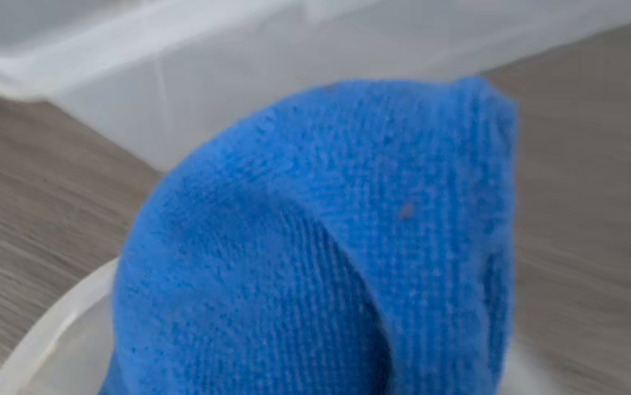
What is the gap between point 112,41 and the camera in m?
0.117

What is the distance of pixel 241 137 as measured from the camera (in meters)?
0.084

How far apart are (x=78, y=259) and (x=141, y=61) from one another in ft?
0.409

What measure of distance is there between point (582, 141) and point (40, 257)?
211mm

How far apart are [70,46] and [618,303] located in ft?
0.566

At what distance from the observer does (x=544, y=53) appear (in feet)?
0.659

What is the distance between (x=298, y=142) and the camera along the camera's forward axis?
79mm

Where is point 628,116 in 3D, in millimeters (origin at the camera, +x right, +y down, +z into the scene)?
(101, -24, 191)

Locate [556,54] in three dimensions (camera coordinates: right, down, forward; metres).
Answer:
(0.081, -0.044, 0.200)

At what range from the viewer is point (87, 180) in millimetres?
224

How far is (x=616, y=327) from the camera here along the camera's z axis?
0.178m

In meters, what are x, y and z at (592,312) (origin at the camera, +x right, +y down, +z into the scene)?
(0.088, 0.035, 0.180)

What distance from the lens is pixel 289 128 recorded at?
3.20 inches

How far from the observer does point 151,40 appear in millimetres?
116

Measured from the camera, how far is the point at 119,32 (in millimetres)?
116
